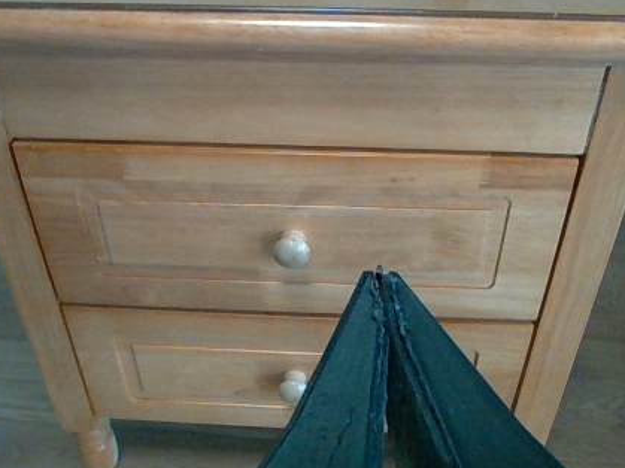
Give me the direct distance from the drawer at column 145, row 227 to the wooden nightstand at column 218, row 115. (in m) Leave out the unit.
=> 0.108
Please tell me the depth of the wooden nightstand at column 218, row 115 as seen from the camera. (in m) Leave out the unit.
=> 0.370
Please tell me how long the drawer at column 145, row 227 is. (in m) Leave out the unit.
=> 0.368
